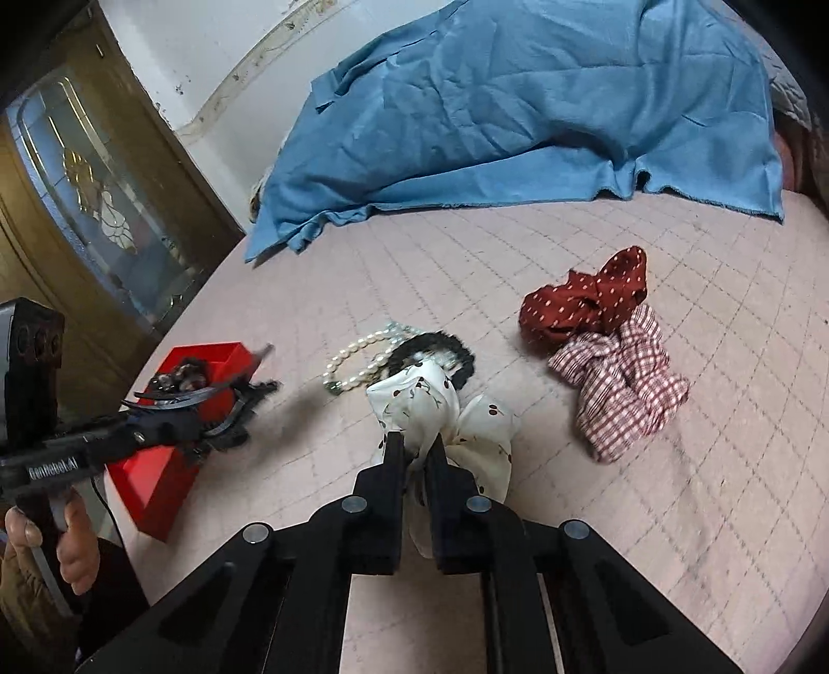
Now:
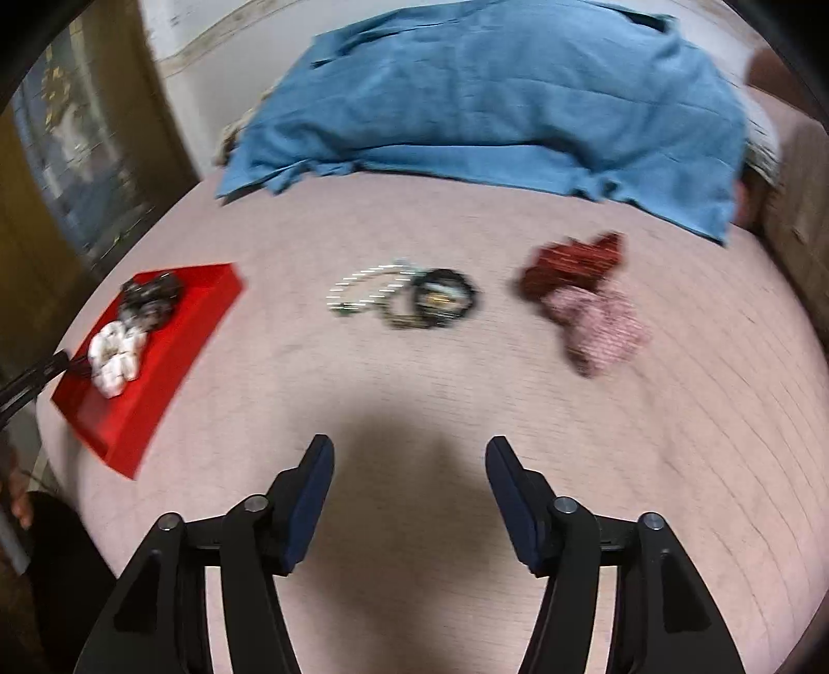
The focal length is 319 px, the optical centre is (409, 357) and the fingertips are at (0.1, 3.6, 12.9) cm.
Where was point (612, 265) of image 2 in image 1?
[626, 298]
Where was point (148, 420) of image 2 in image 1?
[174, 497]
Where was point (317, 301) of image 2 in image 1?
[314, 380]
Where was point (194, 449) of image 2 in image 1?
[206, 526]
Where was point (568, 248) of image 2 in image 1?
[564, 288]
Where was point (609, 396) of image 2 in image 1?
[629, 487]
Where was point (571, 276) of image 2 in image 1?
[569, 327]
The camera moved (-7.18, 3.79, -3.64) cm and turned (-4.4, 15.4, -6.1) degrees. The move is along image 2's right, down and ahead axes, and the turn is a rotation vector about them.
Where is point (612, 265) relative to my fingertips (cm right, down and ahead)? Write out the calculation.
Match in image 1: (626, 298)
Lens distortion: too large to triangulate
Depth by eye ≈ 19.6 cm
Right of the camera ≈ 15.2 cm
Down from the camera ≈ -6.9 cm
Offset = (right, down, depth) − fingertips = (15.2, -6.9, 19.6) − (0.1, 3.6, 12.9) = (15.1, -10.5, 6.7) cm
Between the fingers? no
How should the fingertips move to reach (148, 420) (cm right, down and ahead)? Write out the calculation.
Match in image 1: (174, 497)
Lens distortion: too large to triangulate
Depth by eye ≈ 20.1 cm
Right of the camera ≈ -22.3 cm
Down from the camera ≈ 5.4 cm
Offset = (right, down, depth) − fingertips = (-22.3, 5.4, 20.1) − (0.1, 3.6, 12.9) = (-22.4, 1.8, 7.2) cm
Between the fingers? no
